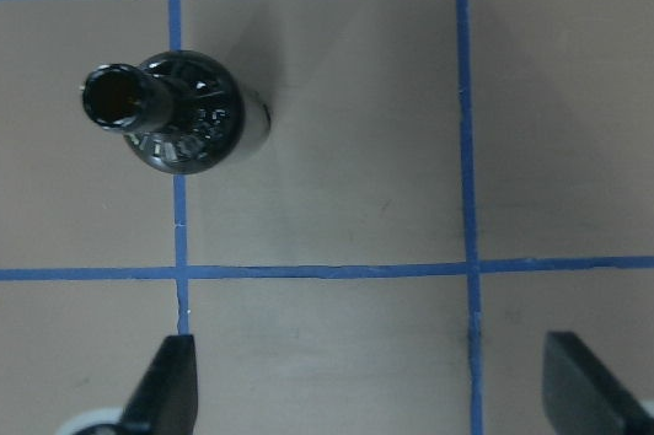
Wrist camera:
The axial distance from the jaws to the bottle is 0.134 m.
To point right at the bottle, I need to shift 0.082 m left and 0.058 m up.
